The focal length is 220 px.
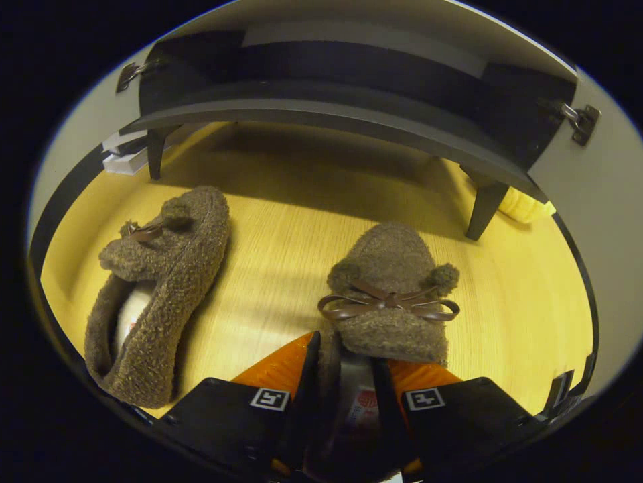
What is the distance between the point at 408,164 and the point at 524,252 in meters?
0.255

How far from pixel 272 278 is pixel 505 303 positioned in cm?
25.2

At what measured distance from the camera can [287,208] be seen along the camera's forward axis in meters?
0.218

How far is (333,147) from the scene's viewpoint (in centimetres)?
31.3

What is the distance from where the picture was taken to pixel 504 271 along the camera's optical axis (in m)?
0.197

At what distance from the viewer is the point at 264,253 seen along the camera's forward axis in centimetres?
18.3

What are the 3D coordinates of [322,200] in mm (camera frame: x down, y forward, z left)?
(-51, 231, -1)

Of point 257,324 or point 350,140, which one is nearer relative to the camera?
point 257,324

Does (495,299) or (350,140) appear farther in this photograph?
(350,140)

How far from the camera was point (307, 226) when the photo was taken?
0.206 metres

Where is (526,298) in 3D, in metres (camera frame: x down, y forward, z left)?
(0.084, 0.173, -0.264)

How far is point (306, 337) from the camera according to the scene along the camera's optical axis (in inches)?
5.18

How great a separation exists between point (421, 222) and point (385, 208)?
0.047 m

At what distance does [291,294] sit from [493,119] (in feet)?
1.195

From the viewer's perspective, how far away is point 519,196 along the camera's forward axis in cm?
23.3

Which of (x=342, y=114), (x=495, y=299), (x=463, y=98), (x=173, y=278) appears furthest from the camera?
(x=463, y=98)

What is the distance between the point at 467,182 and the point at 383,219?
23.8cm

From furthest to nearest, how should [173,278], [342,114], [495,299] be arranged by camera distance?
[495,299] → [342,114] → [173,278]

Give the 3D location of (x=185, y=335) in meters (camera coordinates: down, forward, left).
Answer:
(0.081, 0.130, 0.111)

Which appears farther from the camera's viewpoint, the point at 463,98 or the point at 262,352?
the point at 463,98

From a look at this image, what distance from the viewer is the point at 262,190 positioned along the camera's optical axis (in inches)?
9.13

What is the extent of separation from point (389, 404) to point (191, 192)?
209 millimetres

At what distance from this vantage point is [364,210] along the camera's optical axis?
8.99 inches
